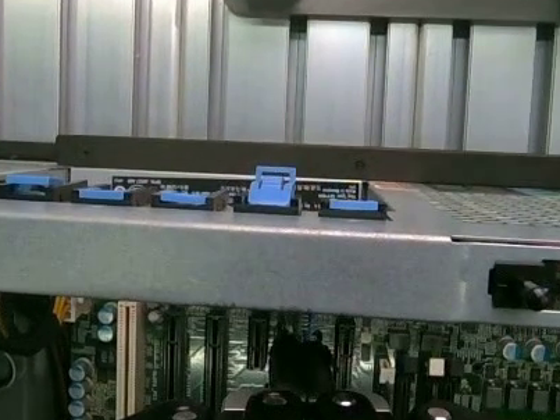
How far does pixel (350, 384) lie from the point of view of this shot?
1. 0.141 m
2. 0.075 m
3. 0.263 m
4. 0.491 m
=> 3.
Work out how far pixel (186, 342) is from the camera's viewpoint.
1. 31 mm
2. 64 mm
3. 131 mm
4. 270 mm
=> 4.
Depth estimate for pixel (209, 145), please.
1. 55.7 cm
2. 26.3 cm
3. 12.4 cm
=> 2.
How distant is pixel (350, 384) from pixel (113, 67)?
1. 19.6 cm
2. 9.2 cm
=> 1.
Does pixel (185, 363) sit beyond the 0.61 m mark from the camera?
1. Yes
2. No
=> 2.
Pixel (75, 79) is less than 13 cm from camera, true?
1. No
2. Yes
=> 1.
